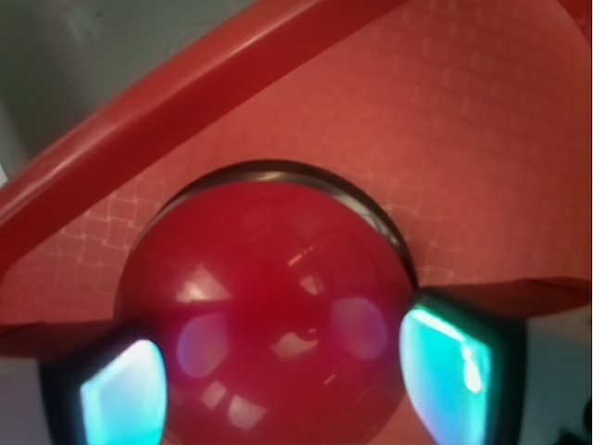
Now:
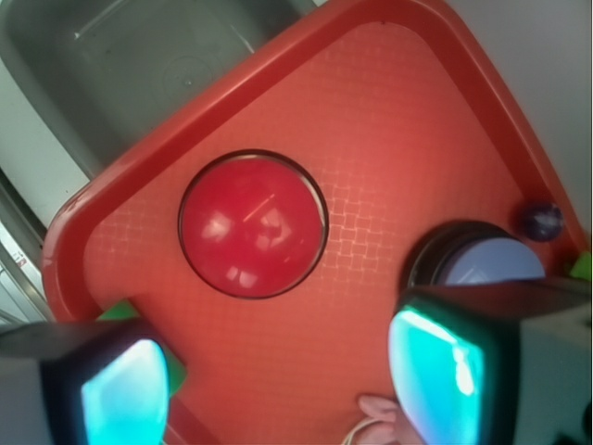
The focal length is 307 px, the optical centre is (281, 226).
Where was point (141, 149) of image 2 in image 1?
[75, 143]
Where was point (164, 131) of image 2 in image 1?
[118, 111]
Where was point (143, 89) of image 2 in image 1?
[137, 65]
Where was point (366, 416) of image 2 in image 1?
out of view
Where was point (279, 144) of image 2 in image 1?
[333, 154]
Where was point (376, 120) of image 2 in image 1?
[518, 129]
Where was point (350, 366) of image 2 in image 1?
out of view
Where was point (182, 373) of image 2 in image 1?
out of view
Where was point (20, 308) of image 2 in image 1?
out of view
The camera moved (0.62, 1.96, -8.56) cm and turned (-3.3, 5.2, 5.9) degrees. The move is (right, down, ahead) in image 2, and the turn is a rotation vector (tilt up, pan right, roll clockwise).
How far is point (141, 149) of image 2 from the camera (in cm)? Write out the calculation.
Match in image 1: (75, 143)
Lens distortion: too large to triangulate
Estimated depth ≈ 16.4 cm
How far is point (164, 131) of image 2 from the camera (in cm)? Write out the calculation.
Match in image 1: (118, 111)
Lens distortion: small
Without the rotation = (118, 111) rotated by (3.3, -5.2, -5.9) degrees = (63, 104)
Shift in x = 63 - 164 = -101 px
Pixels from centre = 63 - 281 = -218 px
Depth = (focal length × move right - pixels from centre × move ahead) / shift = (307 × 0.62 - (-218) × (-8.56)) / (-101) = (190.34 - 1866.08) / (-101) = -1675.74 / (-101) = 16.6 cm
